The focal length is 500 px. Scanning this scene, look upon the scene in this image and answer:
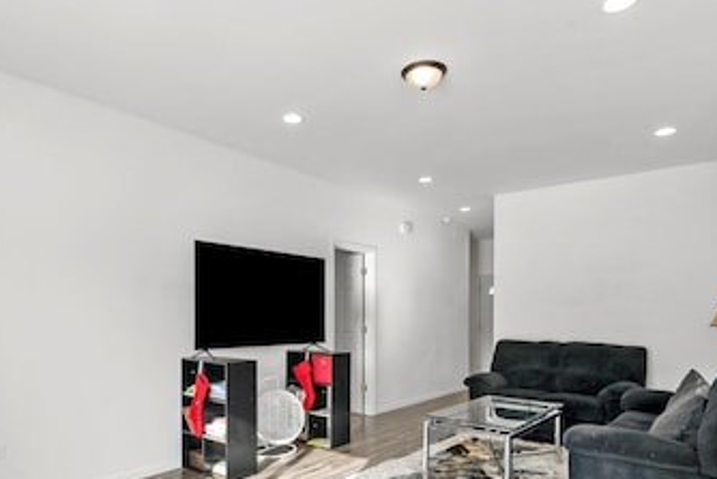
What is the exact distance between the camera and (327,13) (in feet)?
8.67

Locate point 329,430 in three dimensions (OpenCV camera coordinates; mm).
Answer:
(-286, 1814, 4401)

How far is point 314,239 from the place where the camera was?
5353mm

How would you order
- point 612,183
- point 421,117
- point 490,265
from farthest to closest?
point 490,265, point 612,183, point 421,117

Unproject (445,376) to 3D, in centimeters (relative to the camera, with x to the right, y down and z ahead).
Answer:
(126, 210, 722)

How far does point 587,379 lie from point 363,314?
8.36ft

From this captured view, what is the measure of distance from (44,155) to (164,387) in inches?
72.2

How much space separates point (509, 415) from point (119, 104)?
146 inches

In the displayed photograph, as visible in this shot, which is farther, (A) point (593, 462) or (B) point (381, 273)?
(B) point (381, 273)

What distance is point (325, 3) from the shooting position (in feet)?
8.40

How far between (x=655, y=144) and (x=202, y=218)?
392 centimetres

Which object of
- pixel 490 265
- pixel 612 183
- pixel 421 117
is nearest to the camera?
pixel 421 117

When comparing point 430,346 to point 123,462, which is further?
point 430,346

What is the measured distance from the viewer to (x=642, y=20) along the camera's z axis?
2776 mm

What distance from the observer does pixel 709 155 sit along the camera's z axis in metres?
4.96

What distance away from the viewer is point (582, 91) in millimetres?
3552

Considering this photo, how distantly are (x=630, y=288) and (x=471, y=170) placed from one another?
6.84ft

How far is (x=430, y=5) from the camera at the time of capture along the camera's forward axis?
2.60 metres

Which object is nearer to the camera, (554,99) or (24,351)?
(24,351)

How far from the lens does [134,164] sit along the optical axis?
380 centimetres

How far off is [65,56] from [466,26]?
225 cm

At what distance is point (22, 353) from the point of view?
2.98 m

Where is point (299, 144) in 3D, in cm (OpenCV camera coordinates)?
(-54, -76, 451)
